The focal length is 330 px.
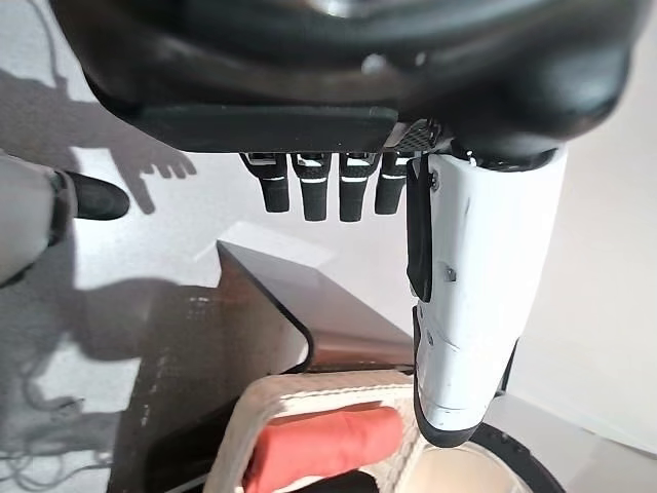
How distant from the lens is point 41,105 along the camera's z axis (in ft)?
1.44

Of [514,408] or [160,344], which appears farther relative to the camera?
[514,408]

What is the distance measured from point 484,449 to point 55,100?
92.1 cm

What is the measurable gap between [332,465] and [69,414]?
42.0 centimetres

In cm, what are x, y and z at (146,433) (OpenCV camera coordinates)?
(-32.9, 33.0, 57.3)

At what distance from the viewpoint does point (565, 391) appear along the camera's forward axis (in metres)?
1.67

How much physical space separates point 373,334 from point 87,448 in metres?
0.48

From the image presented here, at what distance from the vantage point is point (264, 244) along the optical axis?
686 mm

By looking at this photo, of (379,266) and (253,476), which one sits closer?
(253,476)

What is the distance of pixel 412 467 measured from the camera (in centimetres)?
47.1

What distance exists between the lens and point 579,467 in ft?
4.41

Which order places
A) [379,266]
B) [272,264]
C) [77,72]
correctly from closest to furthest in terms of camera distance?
[77,72]
[272,264]
[379,266]

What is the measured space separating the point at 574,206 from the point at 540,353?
2.480ft

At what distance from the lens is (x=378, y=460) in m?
0.41

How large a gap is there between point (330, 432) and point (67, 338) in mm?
411

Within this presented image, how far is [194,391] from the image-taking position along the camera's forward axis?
62.3 cm

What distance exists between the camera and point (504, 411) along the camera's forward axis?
1.54 metres

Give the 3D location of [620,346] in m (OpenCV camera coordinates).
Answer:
(1.334, 0.486, 1.544)

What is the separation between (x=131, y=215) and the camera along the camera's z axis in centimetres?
52.3

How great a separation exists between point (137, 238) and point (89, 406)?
0.27 meters

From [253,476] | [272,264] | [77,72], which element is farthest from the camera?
[272,264]

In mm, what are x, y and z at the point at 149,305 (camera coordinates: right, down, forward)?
(-312, 105, 553)

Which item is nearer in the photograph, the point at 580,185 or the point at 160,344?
the point at 160,344
